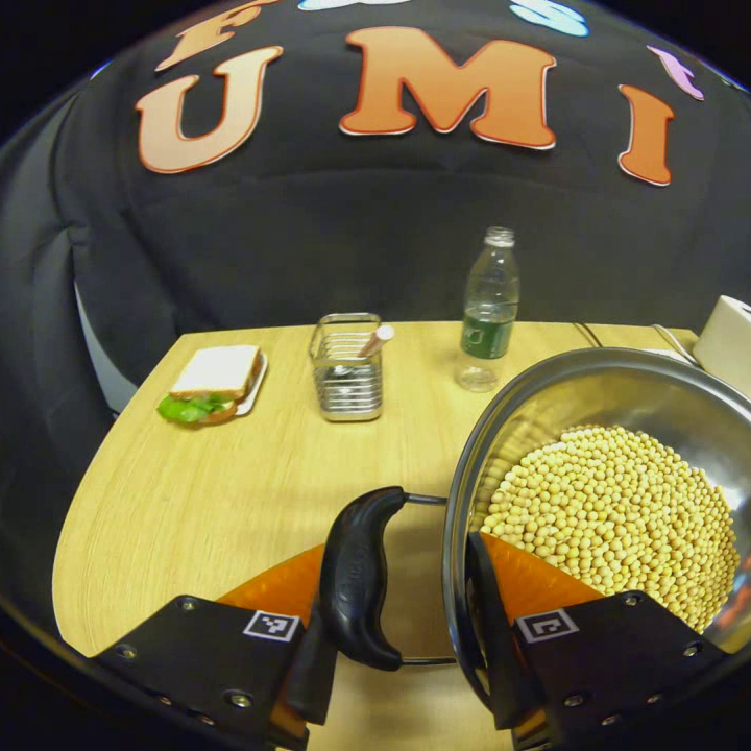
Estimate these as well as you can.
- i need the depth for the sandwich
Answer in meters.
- approx. 0.378 metres
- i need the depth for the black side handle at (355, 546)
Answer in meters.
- approx. 0.104 metres
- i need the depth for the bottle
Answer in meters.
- approx. 0.343 metres
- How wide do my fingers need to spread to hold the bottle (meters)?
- approx. 0.060 metres
